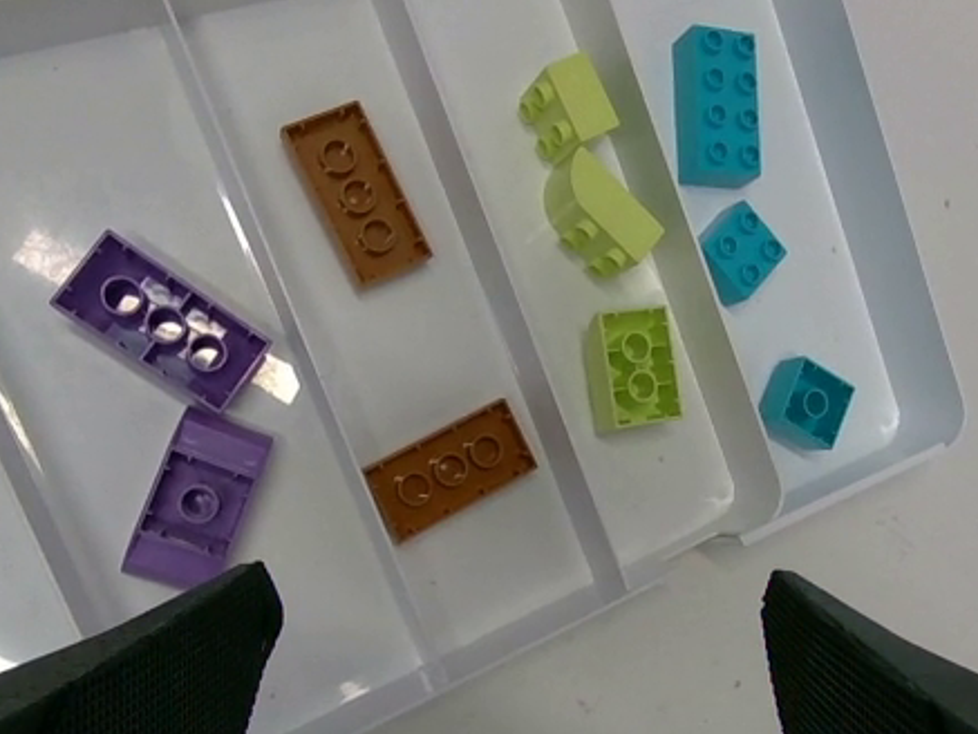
Approaching the purple lego @ (166,327) to sweep it over to the lime green lego @ (569,110): come at it from the right or left, in camera terms?
Left.
Is the horizontal gap from the white tray @ (39,121) to the left edge bigger than half the image width?
No.
Which side edge of the image, right or left, would the purple lego @ (166,327) reach if pushed sideways along the longest route out?
Right.
